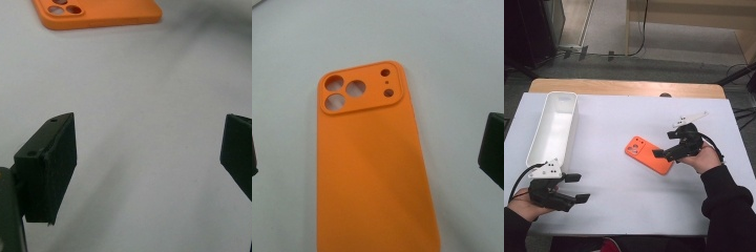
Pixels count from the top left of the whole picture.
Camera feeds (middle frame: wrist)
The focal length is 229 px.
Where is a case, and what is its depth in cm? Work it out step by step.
Pixel: (372, 168)
Endpoints: (317, 156), (422, 156)
Span in pixels = 422 - 317 = 105 px
True span ≈ 7.4 cm
Distance = focal length × true span / span in pixels = 229 × 7.4 / 105 = 16.1 cm
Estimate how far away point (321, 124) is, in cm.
17.9
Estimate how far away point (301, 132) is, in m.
0.194
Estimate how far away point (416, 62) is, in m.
0.200
